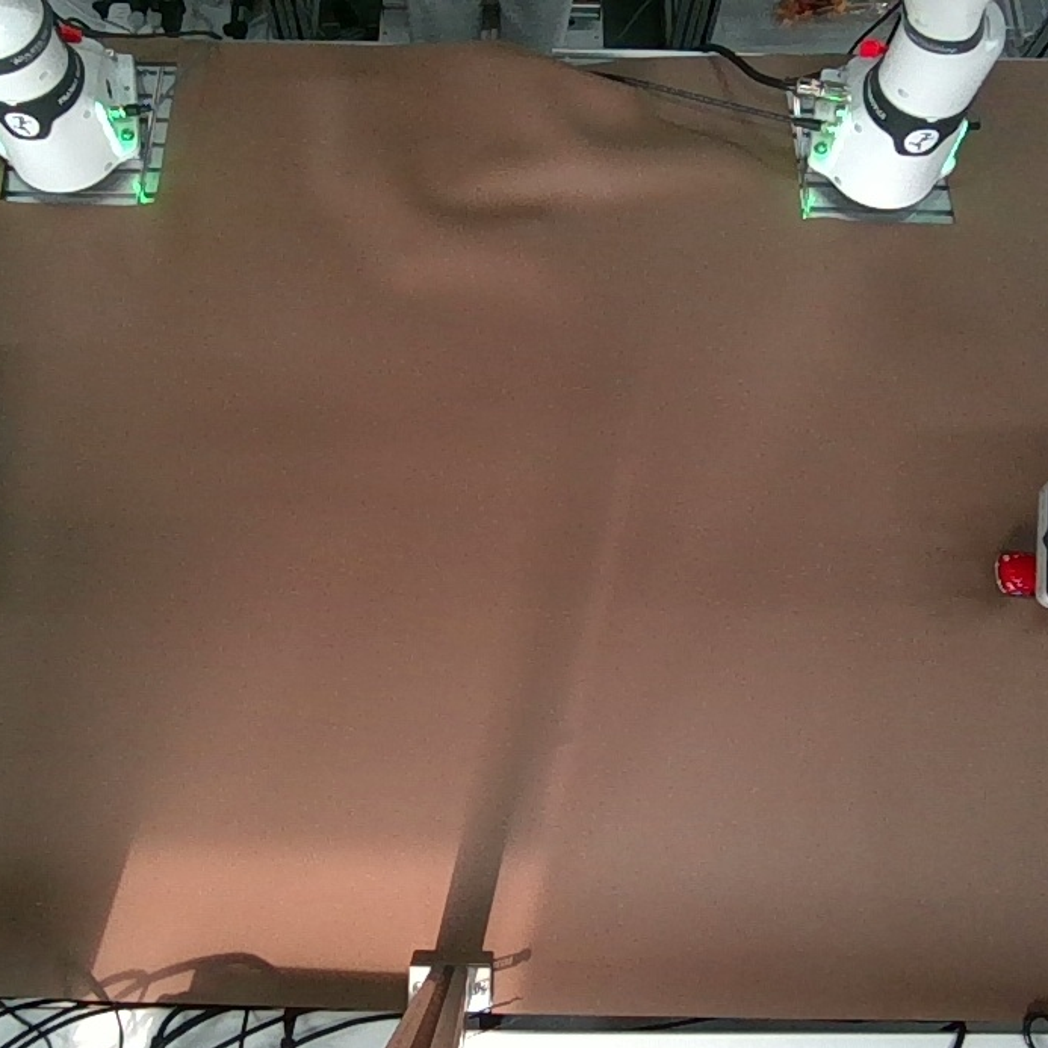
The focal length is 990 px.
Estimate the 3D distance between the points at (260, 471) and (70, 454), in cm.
22.2
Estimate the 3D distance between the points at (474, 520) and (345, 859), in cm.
38.8
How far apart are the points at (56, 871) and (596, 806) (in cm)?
55.0
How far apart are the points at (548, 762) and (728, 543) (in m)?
0.318
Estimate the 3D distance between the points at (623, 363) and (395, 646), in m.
0.434
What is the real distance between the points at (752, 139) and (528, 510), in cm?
59.1
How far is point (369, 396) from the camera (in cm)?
116.4
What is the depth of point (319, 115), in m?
1.289
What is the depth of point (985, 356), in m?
1.174
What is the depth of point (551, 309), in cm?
119.9
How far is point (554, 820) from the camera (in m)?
1.009
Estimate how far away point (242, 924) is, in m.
0.978
